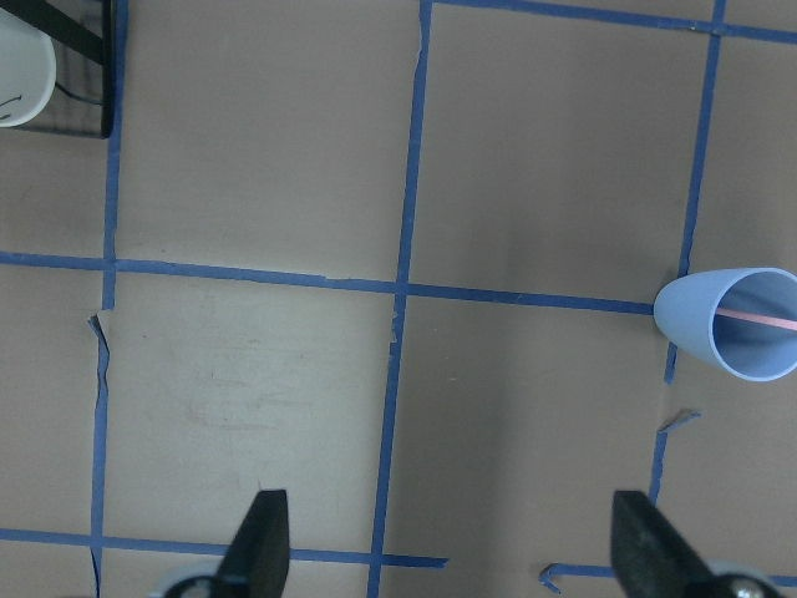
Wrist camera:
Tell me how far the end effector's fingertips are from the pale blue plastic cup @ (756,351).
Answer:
38 centimetres
